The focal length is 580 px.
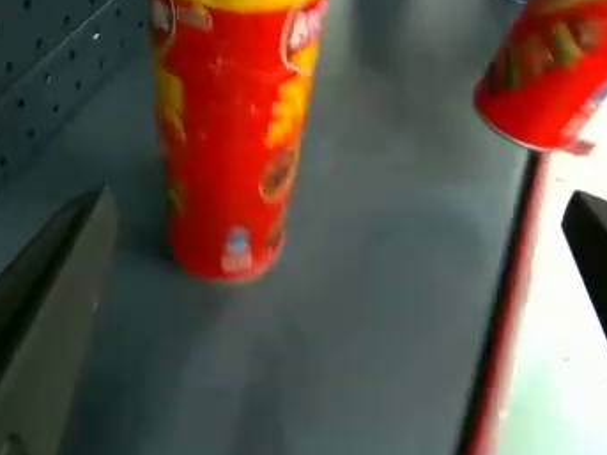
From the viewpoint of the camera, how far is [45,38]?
327 millimetres

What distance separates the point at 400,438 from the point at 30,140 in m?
0.267

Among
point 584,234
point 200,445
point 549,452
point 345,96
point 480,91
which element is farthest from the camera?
point 549,452

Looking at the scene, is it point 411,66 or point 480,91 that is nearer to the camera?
point 480,91

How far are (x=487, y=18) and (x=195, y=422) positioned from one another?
1.325 feet

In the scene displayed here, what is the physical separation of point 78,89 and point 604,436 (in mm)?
1243

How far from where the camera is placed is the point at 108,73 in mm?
398

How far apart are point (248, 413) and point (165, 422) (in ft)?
0.128

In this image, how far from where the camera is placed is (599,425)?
121.5cm

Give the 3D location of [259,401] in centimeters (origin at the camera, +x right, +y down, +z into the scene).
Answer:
(-2.2, 8.4, 28.0)

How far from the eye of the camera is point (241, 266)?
29.6 cm

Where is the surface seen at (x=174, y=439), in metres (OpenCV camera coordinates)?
(-0.060, 0.098, 0.266)

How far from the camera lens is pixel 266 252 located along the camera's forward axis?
30.1cm

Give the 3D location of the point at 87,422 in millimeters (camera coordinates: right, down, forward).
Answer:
(-101, 90, 267)

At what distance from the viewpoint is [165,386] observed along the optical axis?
28.0 centimetres

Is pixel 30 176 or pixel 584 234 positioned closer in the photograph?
pixel 584 234

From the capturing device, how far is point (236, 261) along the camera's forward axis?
291mm

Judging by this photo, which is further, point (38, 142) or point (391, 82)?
point (391, 82)

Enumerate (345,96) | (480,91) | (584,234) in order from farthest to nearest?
(345,96) → (480,91) → (584,234)

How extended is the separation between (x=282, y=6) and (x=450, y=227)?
20.9 centimetres

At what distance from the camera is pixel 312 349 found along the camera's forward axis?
0.980ft

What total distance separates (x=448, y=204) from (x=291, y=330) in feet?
0.434

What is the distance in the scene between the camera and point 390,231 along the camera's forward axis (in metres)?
0.348
